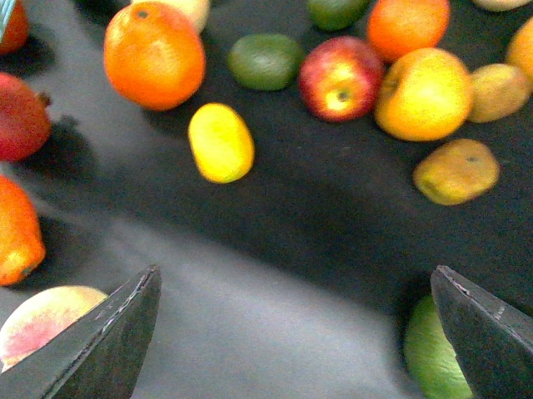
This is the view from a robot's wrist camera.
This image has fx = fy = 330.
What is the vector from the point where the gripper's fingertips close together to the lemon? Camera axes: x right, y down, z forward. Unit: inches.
(-1.9, -3.1, 7.9)
